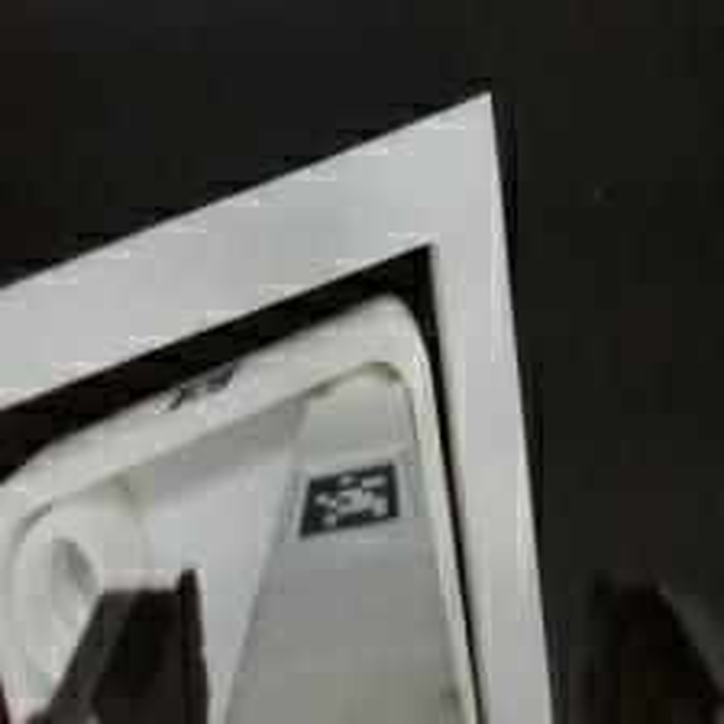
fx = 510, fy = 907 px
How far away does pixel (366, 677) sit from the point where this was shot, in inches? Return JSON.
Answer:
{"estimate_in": 2.7}
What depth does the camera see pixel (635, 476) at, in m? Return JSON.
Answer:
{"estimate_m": 0.189}
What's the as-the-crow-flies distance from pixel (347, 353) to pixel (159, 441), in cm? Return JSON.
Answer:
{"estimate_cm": 6.5}
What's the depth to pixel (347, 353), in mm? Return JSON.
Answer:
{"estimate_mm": 163}
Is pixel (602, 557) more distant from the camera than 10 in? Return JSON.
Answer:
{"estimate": false}
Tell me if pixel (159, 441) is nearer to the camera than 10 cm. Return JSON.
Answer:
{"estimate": false}
